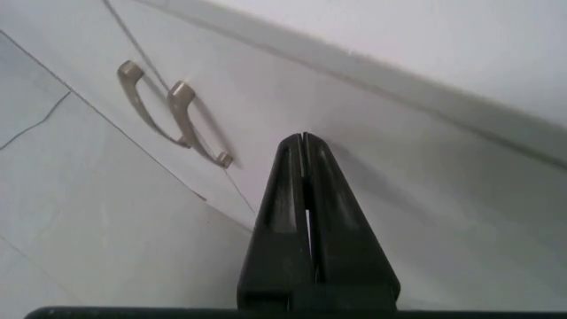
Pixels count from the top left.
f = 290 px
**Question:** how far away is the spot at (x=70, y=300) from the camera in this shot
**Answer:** 72.7 centimetres

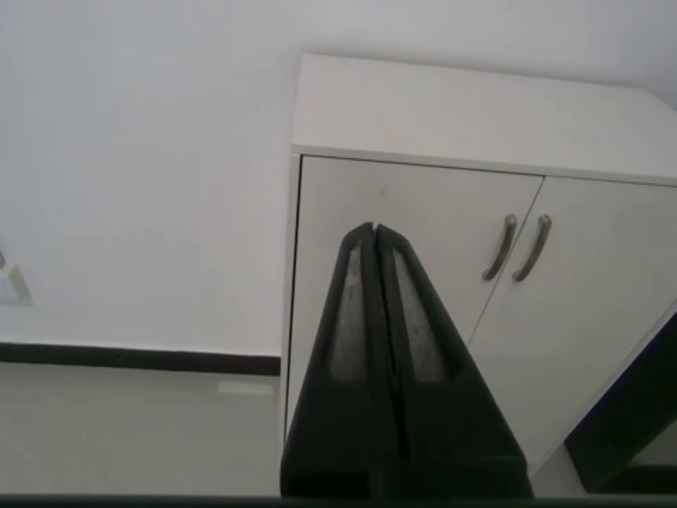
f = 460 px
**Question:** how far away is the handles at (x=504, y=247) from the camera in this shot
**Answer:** 44.4 centimetres

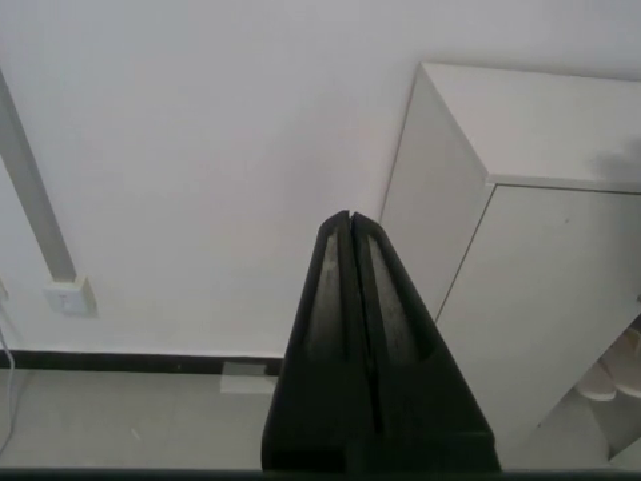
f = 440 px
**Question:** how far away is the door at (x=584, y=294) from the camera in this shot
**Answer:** 41.4 centimetres

